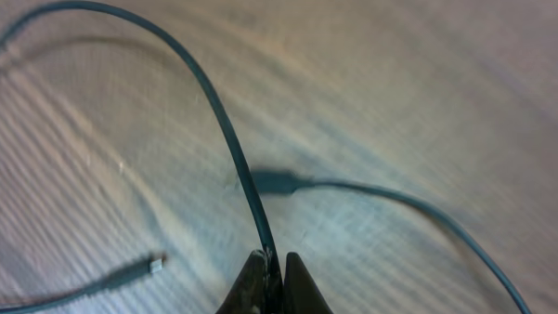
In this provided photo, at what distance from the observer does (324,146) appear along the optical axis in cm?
18.2

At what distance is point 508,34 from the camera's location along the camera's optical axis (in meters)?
0.202

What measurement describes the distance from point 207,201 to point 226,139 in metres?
0.037

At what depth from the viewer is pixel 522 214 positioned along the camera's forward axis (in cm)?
18.0

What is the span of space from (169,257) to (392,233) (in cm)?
12.7

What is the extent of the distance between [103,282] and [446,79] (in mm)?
238

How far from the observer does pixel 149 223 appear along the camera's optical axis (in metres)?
0.170

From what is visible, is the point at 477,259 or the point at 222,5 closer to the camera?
the point at 477,259

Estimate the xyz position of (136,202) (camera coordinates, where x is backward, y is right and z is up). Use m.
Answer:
(-0.172, -0.081, -0.026)

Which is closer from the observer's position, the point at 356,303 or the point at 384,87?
the point at 356,303

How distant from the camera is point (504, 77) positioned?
0.196 m

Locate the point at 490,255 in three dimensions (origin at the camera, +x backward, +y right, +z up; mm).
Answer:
(-175, 125, -58)

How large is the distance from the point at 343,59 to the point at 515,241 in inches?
5.97

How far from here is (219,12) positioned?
196 millimetres

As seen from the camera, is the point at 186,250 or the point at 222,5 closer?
the point at 186,250

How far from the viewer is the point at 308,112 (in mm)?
186

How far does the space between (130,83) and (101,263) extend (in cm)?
10.6

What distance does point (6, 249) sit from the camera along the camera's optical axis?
0.165 metres

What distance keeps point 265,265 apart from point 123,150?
13.3 centimetres

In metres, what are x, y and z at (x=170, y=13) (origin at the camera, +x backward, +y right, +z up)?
(-0.194, -0.070, 0.093)

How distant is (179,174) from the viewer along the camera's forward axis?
17.6cm
